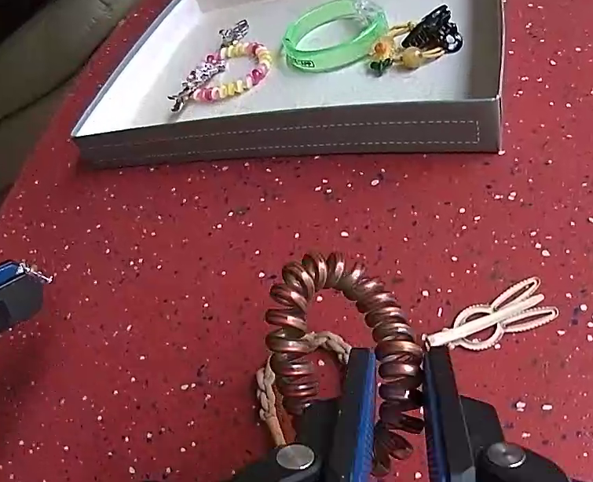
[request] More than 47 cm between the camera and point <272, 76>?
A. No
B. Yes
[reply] A. No
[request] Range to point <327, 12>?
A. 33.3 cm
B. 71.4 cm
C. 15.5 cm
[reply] A. 33.3 cm
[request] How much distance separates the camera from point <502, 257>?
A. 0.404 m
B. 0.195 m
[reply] B. 0.195 m
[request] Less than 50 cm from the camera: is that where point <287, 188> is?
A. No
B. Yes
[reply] B. Yes
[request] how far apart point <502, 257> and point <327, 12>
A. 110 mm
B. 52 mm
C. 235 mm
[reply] C. 235 mm
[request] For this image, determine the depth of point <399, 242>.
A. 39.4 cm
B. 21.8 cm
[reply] B. 21.8 cm
